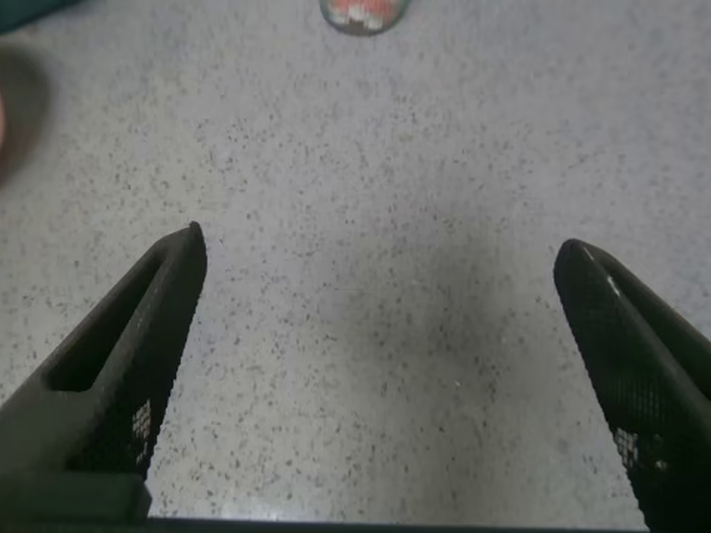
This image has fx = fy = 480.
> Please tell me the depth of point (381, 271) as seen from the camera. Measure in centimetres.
Roughly 32cm.
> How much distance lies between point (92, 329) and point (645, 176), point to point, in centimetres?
About 37cm apart.
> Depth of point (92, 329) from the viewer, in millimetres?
The camera is 85mm from point (92, 329).
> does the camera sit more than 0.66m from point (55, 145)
no
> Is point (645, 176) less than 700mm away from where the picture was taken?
yes
